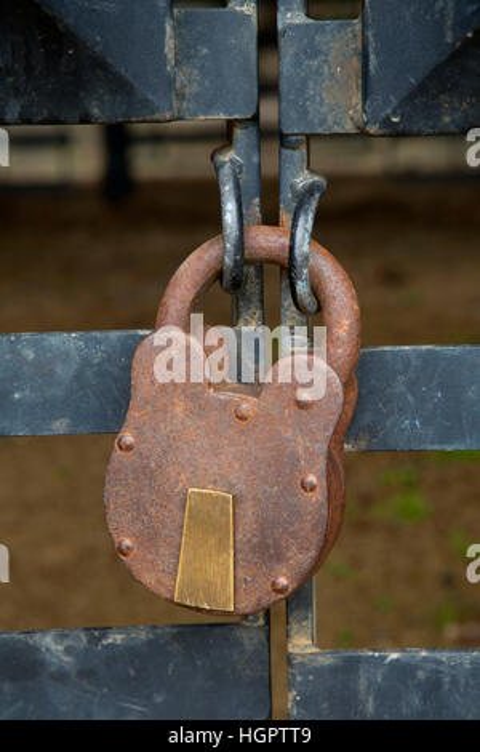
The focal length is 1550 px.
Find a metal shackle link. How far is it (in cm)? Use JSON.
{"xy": [277, 255], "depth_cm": 60.8}
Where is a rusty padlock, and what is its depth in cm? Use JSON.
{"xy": [232, 455], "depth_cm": 59.6}
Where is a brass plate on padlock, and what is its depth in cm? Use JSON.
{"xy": [207, 552], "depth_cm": 60.1}
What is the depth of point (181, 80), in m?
0.64
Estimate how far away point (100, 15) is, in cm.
61.8
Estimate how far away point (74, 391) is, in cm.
66.1
